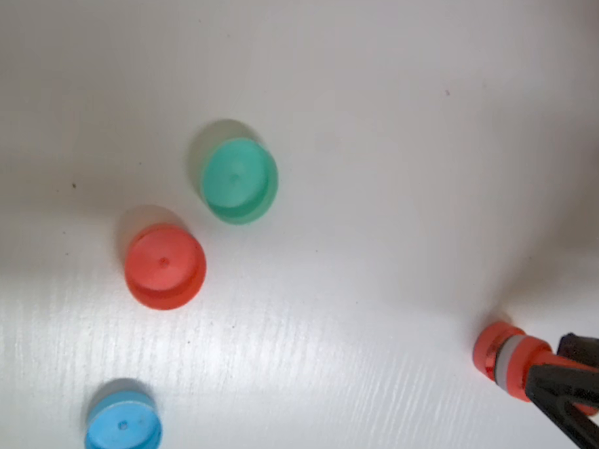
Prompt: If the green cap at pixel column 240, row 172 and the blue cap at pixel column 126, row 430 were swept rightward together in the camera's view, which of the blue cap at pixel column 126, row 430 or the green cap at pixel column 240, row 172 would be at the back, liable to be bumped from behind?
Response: the blue cap

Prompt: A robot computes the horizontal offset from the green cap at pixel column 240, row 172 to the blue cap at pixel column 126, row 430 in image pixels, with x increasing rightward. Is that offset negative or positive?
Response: negative

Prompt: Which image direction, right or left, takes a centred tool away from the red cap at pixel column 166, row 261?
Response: right

